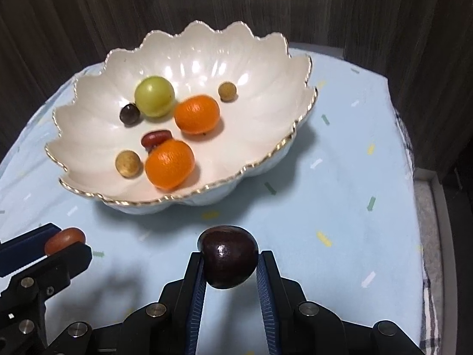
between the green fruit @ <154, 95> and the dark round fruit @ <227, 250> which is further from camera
the green fruit
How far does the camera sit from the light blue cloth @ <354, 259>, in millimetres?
about 190 mm
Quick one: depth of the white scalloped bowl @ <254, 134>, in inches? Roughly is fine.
about 11 in
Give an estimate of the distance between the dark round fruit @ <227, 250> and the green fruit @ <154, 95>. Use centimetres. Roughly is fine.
about 22 cm
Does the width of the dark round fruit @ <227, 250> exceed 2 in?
no
